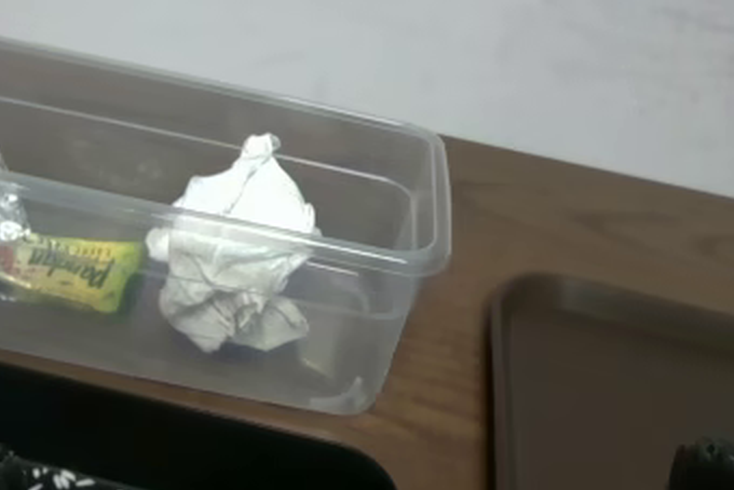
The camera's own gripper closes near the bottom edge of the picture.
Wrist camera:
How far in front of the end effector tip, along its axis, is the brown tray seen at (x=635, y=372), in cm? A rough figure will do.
24 centimetres
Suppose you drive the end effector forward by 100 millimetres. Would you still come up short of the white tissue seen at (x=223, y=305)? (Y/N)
Y
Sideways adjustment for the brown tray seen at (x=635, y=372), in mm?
Right: 161 millimetres
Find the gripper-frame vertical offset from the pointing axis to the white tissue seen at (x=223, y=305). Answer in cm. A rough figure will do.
Down: 8 centimetres
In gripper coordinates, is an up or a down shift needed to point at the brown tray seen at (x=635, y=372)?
Down
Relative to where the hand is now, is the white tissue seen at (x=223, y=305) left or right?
Left
